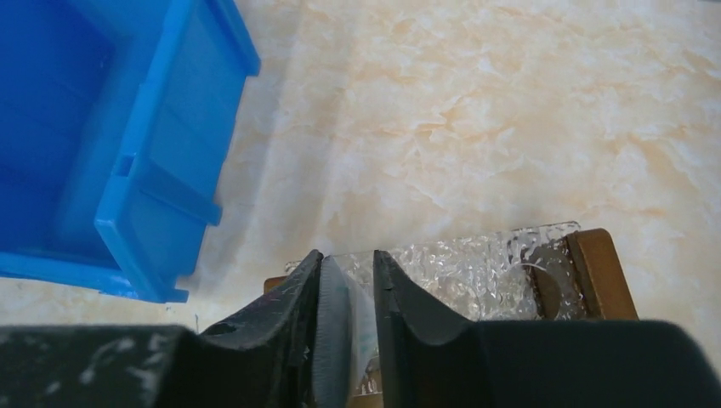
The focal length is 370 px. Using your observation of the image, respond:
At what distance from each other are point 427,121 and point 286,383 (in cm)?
26.8

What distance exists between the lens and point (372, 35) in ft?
1.084

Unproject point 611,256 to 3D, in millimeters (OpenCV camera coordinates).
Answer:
(133, 26, 192)

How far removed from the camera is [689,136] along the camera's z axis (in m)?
0.291

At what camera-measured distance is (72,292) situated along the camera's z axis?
28.0 cm

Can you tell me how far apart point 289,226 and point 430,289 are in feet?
0.422

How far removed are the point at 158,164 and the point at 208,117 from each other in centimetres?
6.6

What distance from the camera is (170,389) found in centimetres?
3.2

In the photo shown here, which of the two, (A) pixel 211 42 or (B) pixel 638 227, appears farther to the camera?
(B) pixel 638 227

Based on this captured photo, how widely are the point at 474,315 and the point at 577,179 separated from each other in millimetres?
159

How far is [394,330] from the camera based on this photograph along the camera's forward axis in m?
0.082

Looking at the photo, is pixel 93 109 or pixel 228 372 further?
pixel 93 109

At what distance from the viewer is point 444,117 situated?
30.5 cm

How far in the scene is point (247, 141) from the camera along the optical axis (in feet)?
1.009

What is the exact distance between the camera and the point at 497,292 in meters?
0.202

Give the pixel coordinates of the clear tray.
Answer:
(460, 263)

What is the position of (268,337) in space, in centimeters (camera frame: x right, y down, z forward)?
(-1.6, 2.3, 6.4)

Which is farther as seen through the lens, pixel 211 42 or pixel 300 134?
pixel 300 134
